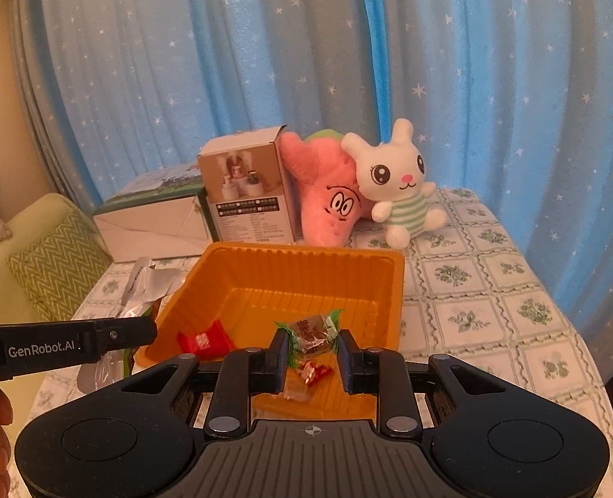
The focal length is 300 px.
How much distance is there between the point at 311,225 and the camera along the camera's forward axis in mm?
473

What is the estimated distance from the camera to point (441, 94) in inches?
19.88

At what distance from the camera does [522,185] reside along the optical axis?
59.6 cm

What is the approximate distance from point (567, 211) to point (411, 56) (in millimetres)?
530

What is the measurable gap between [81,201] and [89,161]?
0.818 feet

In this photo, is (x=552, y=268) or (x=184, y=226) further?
(x=552, y=268)

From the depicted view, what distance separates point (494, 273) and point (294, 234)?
337 mm

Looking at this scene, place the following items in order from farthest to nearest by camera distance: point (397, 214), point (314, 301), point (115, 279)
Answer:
point (115, 279)
point (397, 214)
point (314, 301)

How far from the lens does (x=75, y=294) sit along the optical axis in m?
0.934

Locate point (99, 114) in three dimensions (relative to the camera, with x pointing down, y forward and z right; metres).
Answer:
(-0.523, 0.872, -0.787)

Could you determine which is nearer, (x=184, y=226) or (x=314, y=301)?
(x=314, y=301)

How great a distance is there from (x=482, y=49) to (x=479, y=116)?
0.156 metres

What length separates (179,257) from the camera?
550 mm

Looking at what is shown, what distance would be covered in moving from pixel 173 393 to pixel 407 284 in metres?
0.382

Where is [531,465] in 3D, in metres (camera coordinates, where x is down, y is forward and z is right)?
(0.040, 0.033, 0.042)

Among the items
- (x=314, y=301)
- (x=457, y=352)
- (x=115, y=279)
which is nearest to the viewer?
(x=457, y=352)

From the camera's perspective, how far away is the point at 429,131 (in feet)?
1.837

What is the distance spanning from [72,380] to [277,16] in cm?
81.5

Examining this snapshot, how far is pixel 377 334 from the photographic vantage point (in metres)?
0.329

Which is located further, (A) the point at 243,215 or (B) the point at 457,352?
(A) the point at 243,215

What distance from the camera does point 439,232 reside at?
0.489 m

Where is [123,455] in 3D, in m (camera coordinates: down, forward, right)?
(0.039, 0.040, -0.035)

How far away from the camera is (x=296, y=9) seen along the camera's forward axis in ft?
1.681
